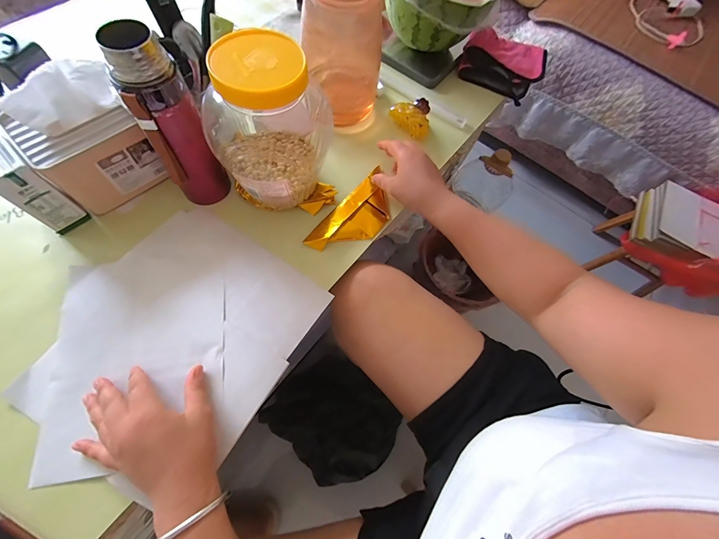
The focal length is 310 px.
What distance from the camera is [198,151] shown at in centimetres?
39.5

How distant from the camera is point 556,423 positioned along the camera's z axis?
0.32 m

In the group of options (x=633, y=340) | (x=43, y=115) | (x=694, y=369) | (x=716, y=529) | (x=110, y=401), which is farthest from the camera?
(x=43, y=115)

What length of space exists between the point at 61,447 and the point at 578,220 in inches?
56.66

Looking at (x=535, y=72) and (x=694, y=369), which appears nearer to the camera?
(x=694, y=369)

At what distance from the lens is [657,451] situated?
0.20 m

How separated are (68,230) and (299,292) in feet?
1.10

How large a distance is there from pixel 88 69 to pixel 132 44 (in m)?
0.15

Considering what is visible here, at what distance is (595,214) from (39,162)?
1.44 m

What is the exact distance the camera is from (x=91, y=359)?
1.201ft

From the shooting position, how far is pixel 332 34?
416 millimetres

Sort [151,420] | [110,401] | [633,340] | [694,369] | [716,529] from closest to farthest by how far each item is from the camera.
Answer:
[716,529] < [694,369] < [633,340] < [151,420] < [110,401]

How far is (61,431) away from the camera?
33.4 cm

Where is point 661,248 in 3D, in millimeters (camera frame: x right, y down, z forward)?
(767, -54, 792)

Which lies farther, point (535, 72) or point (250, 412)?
point (535, 72)

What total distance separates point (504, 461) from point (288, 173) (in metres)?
0.41

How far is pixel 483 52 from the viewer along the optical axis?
0.61 meters

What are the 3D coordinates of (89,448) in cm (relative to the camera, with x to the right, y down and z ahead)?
(-27.9, 18.5, 32.3)

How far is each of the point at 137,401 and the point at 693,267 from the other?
1144 mm

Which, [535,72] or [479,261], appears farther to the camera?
[535,72]

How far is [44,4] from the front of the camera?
869mm

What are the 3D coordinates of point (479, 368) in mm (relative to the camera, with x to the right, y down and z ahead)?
(165, 137, 432)

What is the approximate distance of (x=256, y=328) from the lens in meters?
0.40
